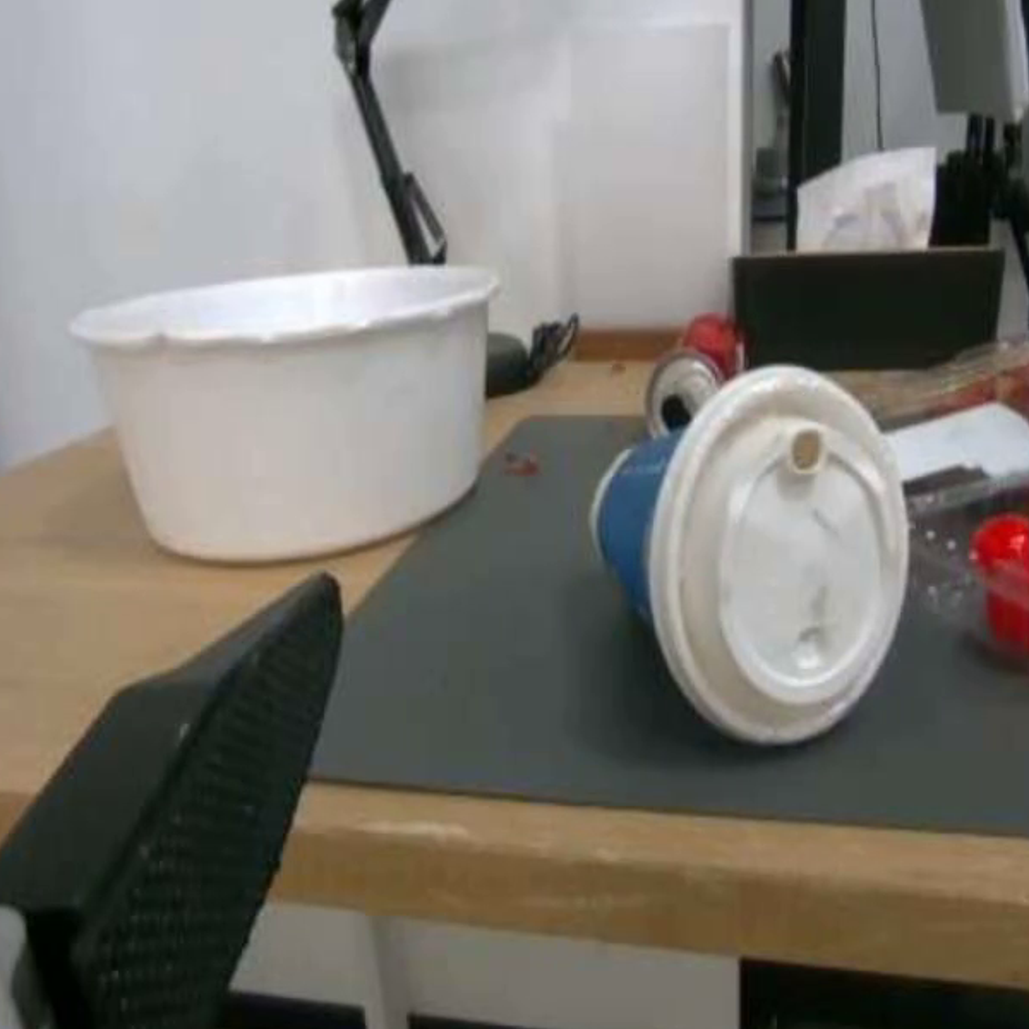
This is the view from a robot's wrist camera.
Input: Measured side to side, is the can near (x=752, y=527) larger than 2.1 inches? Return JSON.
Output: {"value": true}
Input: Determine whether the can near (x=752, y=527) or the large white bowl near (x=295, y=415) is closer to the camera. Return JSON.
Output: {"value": "can"}
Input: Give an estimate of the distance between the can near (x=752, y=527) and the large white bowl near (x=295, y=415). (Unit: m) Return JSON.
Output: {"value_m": 0.237}
